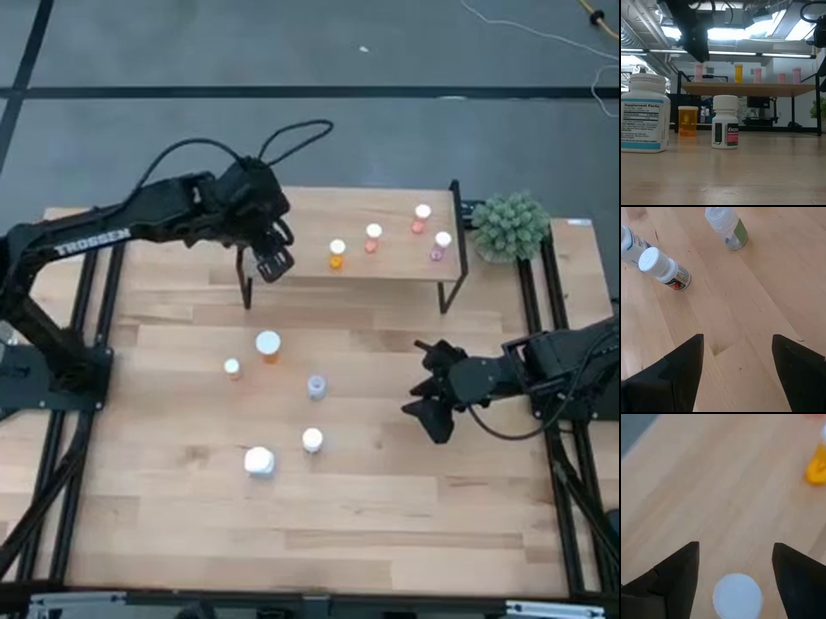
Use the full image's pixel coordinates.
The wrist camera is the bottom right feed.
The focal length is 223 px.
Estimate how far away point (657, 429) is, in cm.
23.4
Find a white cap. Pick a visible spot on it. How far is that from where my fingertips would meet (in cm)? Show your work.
Where the fingertips would meet: pixel (737, 553), depth: about 11.0 cm
White cap: pixel (737, 596), depth: about 11.8 cm
Ahead = object depth - fingertip depth = 11.8 - 11.0 = 0.8 cm
Right of the fingertips: about 0.1 cm
Down from the fingertips: about 2.4 cm
Total distance = sqrt(ahead^2 + right^2 + down^2) = sqrt(0.8^2 + 0.1^2 + 2.4^2) = 2.5 cm
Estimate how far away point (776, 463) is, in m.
0.204
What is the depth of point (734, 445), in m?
0.215
